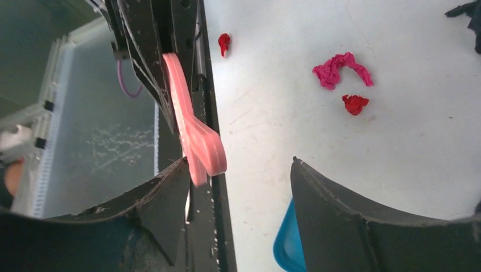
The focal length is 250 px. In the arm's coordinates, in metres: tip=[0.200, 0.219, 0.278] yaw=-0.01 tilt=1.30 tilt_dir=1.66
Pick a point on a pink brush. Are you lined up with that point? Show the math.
Pink brush: at (202, 147)
Where the gripper would land if lowered straight down: (239, 163)
Error right in the image ≈ -0.007 m
Error up in the image ≈ 0.000 m
Image right, in the arm's axes = (cos(yaw), sin(yaw)) = (cos(-0.01), sin(-0.01)) = (1.000, -0.010)
Image up, in the arm's axes = (-sin(yaw), cos(yaw)) = (0.010, 1.000)
Move = error right × image right + error up × image up = -0.007 × (1.000, -0.010) + 0.000 × (0.010, 1.000) = (-0.007, 0.000) m
New position = tip + move = (0.200, 0.219) + (-0.007, 0.000) = (0.193, 0.219) m
Distance to move = √((-0.007)² + 0.000²) = 0.007 m
Lined up (within 0.02 m)? 0.007 < 0.02, so yes
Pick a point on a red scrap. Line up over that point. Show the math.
Red scrap: at (356, 102)
Where the gripper would land if lowered straight down: (239, 163)
Error right in the image ≈ 0.107 m
Error up in the image ≈ 0.155 m
Image right, in the arm's axes = (cos(yaw), sin(yaw)) = (cos(-0.01), sin(-0.01)) = (1.000, -0.010)
Image up, in the arm's axes = (-sin(yaw), cos(yaw)) = (0.010, 1.000)
Move = error right × image right + error up × image up = 0.107 × (1.000, -0.010) + 0.155 × (0.010, 1.000) = (0.109, 0.154) m
New position = tip + move = (0.200, 0.219) + (0.109, 0.154) = (0.309, 0.373) m
Distance to move = √(0.109² + 0.154²) = 0.189 m
Lined up to begin with (within 0.02 m)? 0.189 ≥ 0.02, so no
